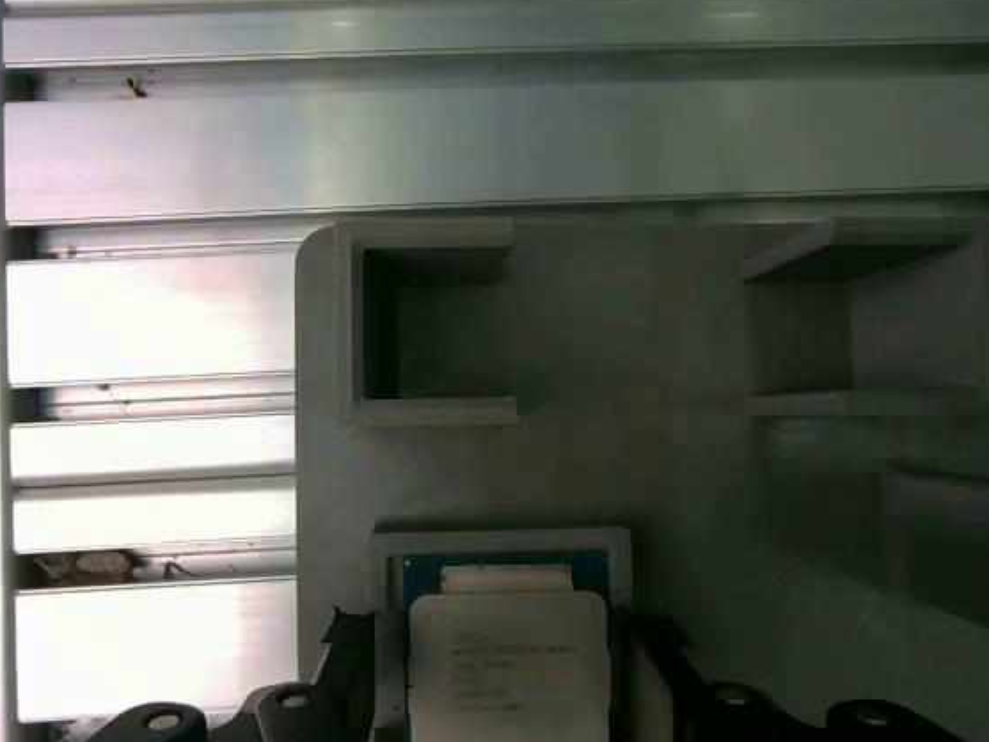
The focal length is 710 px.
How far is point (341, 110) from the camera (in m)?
0.17
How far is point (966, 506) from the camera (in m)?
0.15
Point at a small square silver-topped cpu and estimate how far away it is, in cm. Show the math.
Location: (508, 668)
Opposite edges: (409, 682), (609, 682)
Span in pixels = 609 - 409 = 200 px
True span ≈ 4.3 cm
Depth = focal length · true span / span in pixels = 710 · 4.3 / 200 = 15.3 cm
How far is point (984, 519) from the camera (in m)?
0.14
